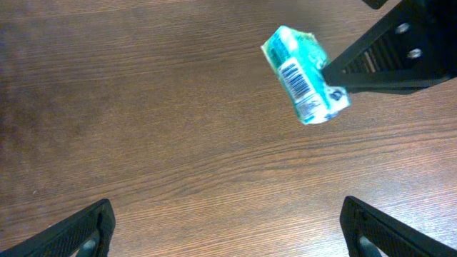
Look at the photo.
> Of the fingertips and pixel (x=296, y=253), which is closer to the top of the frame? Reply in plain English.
The fingertips are nearer the top of the frame than pixel (x=296, y=253).
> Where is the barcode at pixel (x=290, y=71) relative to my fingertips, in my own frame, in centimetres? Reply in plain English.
The move that takes the tool tip to the barcode at pixel (x=290, y=71), in its own frame, is 5.3 cm right, 3.0 cm up and 12.5 cm forward.
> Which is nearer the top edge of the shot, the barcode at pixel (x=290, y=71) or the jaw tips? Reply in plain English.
The barcode at pixel (x=290, y=71) is closer to the top edge than the jaw tips.
